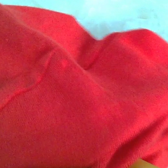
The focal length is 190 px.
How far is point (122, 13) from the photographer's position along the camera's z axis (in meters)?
0.327

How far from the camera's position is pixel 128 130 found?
69mm

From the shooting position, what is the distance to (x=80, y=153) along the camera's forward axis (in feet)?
0.228

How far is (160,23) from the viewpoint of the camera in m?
0.358

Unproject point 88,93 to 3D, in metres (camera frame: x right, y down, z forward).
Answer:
(0.002, 0.004, 0.083)

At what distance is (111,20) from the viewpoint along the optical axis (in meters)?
0.311

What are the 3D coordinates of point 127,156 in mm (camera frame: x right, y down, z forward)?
(16, 26, 68)

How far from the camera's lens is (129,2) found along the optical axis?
343 mm

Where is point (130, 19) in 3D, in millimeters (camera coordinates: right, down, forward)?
(80, -112, 328)

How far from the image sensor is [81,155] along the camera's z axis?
6.9 centimetres

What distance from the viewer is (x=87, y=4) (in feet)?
0.992

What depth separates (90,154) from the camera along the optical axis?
0.068m
